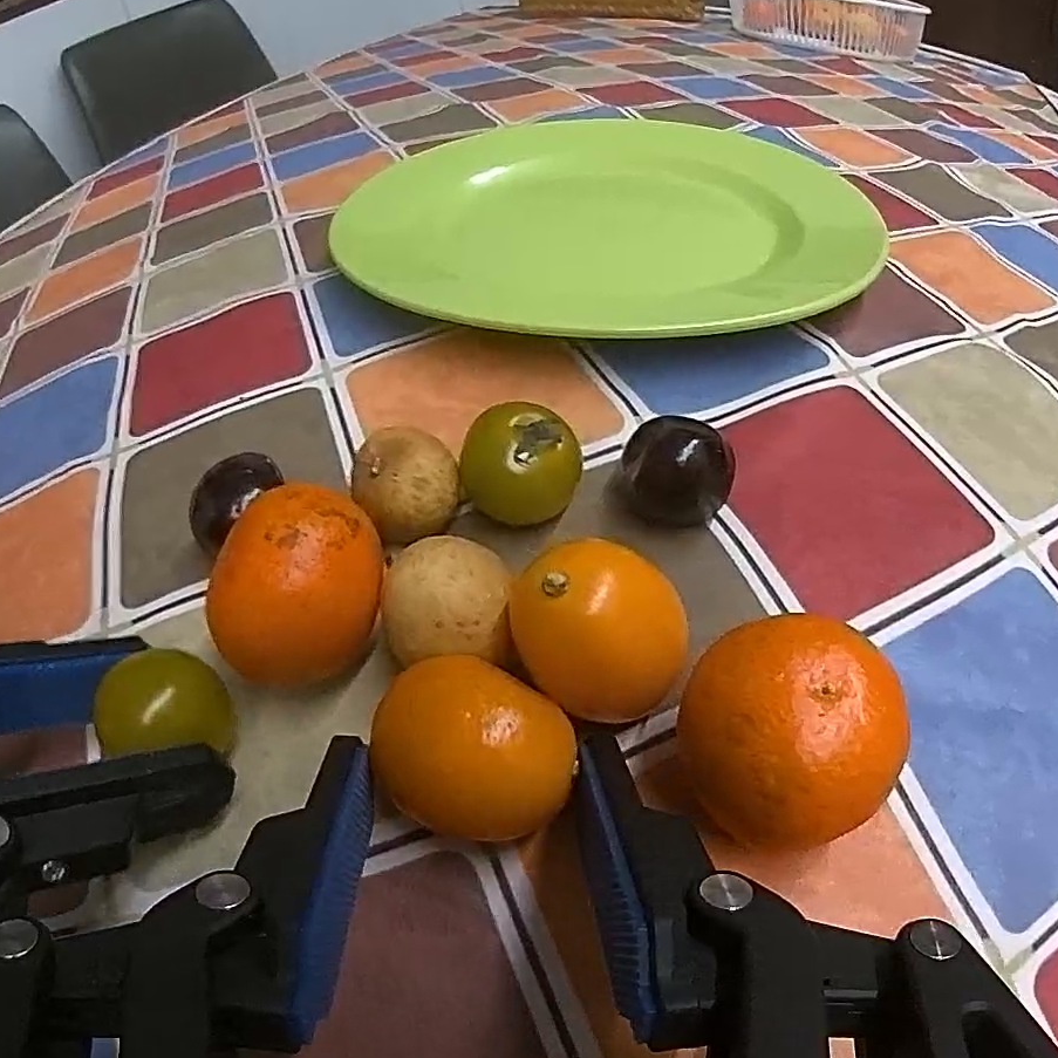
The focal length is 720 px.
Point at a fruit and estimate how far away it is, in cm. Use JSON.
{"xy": [471, 755], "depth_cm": 10.6}
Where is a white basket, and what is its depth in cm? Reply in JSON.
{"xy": [784, 8], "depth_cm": 58.1}
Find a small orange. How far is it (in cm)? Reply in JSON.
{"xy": [797, 723], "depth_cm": 9.7}
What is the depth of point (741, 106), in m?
0.402
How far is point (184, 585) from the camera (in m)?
0.172
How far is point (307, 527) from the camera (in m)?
0.129
